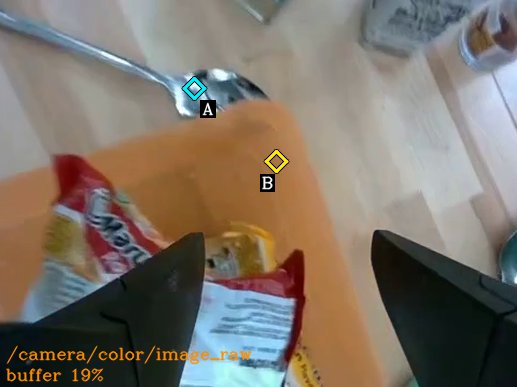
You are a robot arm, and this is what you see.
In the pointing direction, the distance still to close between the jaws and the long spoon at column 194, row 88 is 116mm.
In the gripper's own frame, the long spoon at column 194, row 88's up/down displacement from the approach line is 40mm up.
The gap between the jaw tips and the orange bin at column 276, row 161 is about 119mm.
